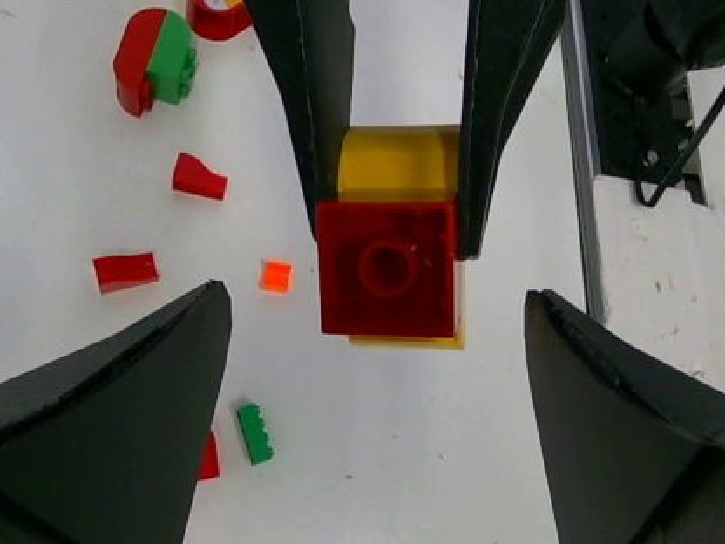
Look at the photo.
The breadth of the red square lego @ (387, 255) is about three centimetres.
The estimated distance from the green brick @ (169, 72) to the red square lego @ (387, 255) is thirty centimetres.
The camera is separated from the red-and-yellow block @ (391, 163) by eighteen centimetres.
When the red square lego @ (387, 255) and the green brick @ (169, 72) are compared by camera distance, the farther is the green brick.
